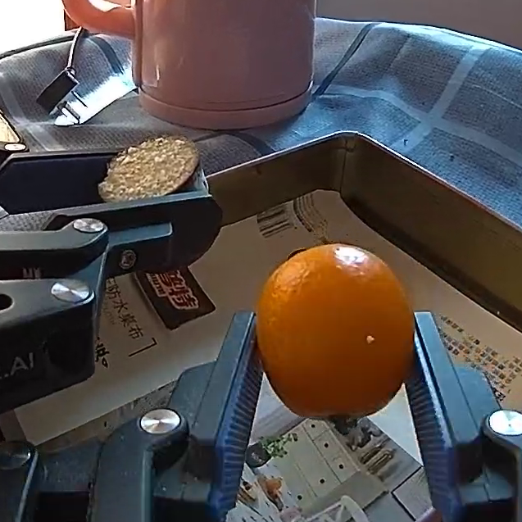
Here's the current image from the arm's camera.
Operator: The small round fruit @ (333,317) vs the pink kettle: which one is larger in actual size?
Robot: The pink kettle
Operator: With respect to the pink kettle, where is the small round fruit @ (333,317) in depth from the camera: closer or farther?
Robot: Closer
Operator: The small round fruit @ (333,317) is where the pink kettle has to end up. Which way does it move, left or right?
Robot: Right
